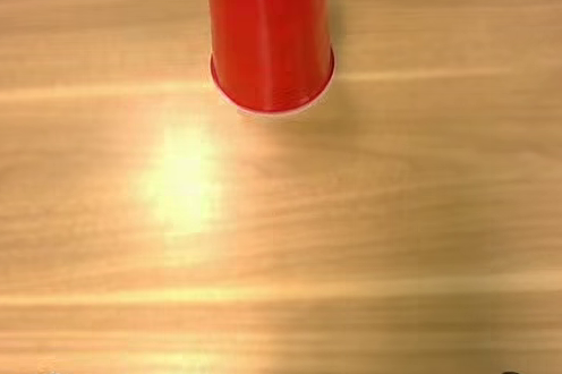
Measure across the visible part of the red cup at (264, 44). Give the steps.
True span ≈ 8.1 cm
Endpoints: (214, 46), (330, 43)
Span in the image = sqrt((330 - 214)^2 + (46 - 43)^2) = 116 px
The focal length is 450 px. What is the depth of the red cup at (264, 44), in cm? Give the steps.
Distance from the camera = focal length * true span / span in the image = 450 * 8.1 / 116 = 31.4 cm
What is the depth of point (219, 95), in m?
0.334
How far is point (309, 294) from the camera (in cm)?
28.8
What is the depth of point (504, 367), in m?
0.271
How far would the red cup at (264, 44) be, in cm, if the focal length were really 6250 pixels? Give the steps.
Distance from the camera = focal length * true span / span in the image = 6250 * 8.1 / 116 = 436.4 cm
